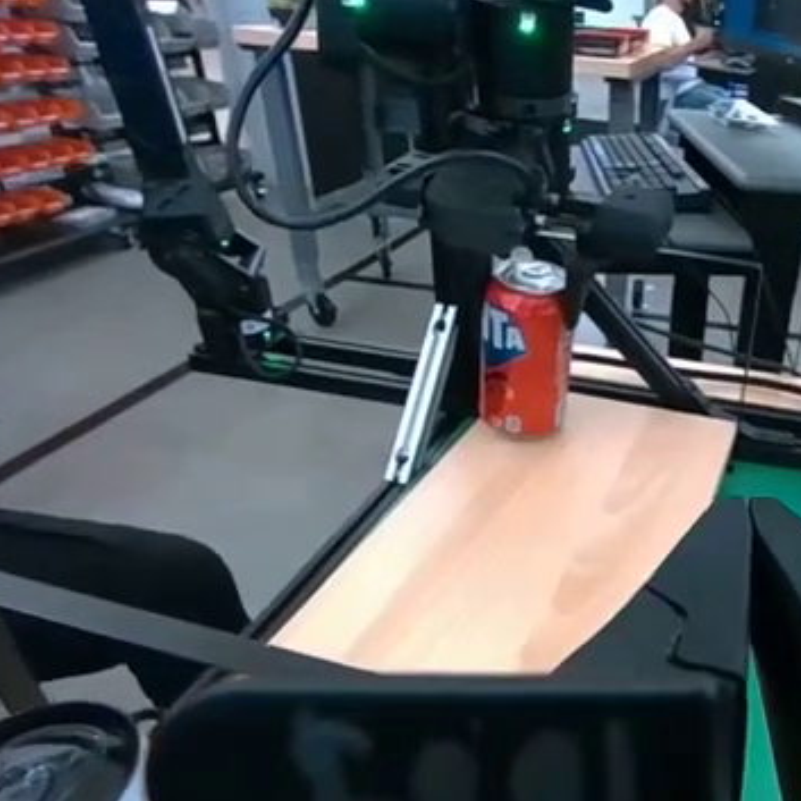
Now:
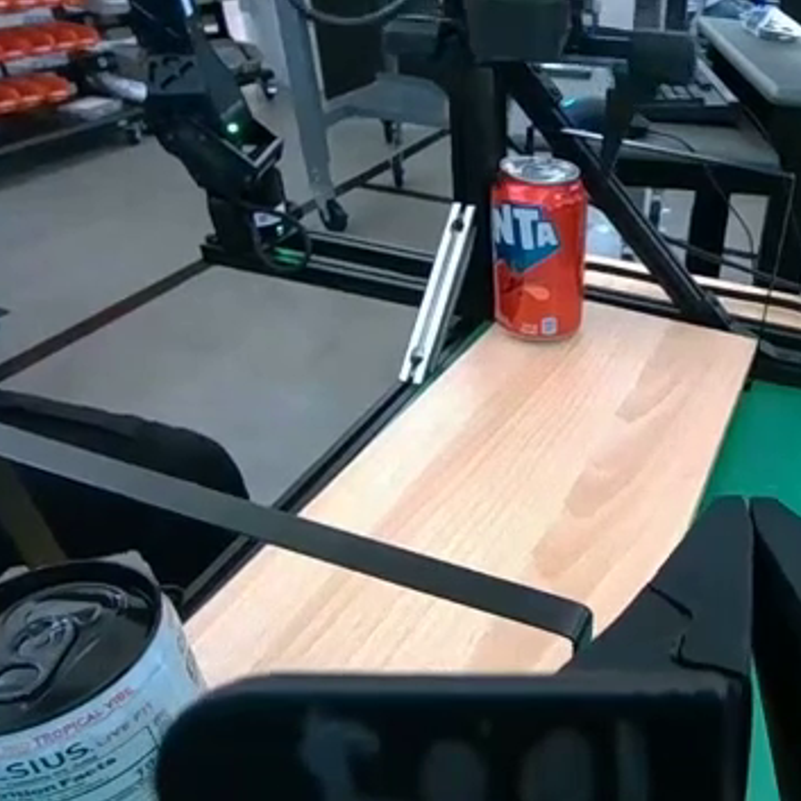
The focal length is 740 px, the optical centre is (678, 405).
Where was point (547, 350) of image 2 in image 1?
[531, 446]
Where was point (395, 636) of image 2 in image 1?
hidden
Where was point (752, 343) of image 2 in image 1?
[732, 426]
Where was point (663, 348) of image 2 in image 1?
[645, 437]
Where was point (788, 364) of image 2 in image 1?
[768, 443]
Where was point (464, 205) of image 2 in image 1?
[446, 306]
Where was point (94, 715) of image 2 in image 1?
out of view
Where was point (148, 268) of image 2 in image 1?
[138, 370]
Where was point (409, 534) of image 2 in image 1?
[394, 642]
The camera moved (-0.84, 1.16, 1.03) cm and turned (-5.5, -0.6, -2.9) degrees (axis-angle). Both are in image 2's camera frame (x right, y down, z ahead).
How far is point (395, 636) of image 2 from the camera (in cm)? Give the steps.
Same point in image 1: hidden, so can't triangulate
Estimated depth ≈ 33.4 cm
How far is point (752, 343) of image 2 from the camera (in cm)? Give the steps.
Same point in image 1: (732, 426)
Lens distortion: small
Without the rotation = (732, 426) rotated by (5.5, 0.6, 2.9) degrees = (741, 358)
Shift in y = 358 - 343 = 15 px
Pixels from centre = 358 - 405 = -47 px
Depth = (focal length * move down - pixels from centre * move ahead) / shift = (740 * 1.16 - (-47) * 1.03) / 15 = (858.4 - (-48.41)) / 15 = 906.81 / 15 = 60.5 cm
